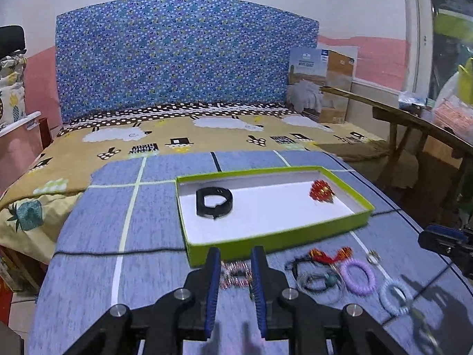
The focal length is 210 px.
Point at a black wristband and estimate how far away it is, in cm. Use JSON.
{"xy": [223, 208], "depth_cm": 28.8}
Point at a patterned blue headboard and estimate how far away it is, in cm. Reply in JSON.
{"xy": [181, 48], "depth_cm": 109.2}
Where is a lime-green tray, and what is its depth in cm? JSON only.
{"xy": [275, 215], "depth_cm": 30.4}
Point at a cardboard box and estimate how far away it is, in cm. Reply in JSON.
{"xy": [313, 68], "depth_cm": 114.9}
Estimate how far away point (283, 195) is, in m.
0.350
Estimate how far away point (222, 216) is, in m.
0.293
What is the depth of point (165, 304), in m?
0.069
